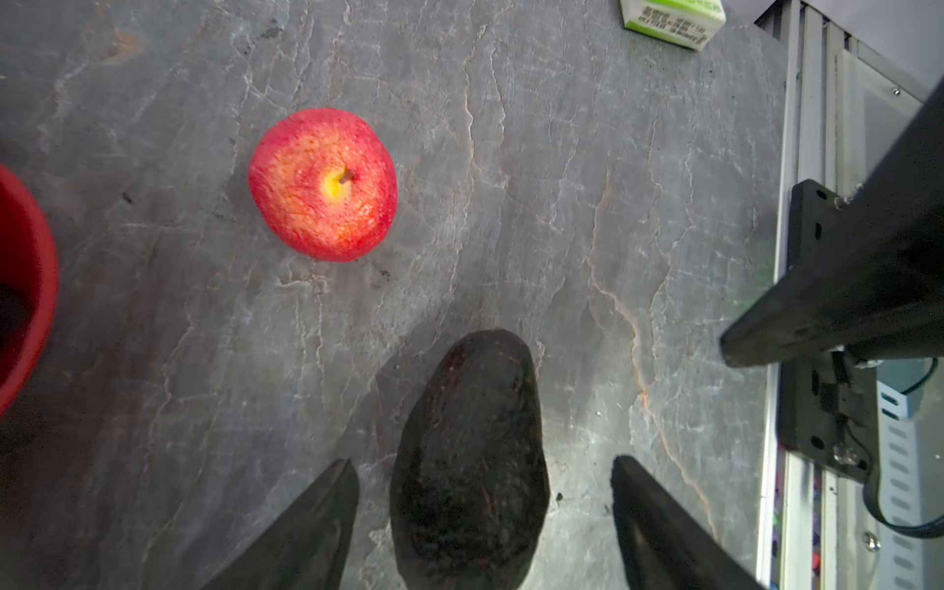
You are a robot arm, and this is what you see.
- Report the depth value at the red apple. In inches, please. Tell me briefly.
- 4.8 inches.
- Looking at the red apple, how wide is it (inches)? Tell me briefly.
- 2.0 inches wide.
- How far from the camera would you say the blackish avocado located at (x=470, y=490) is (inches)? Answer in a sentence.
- The blackish avocado located at (x=470, y=490) sits about 4.0 inches away.
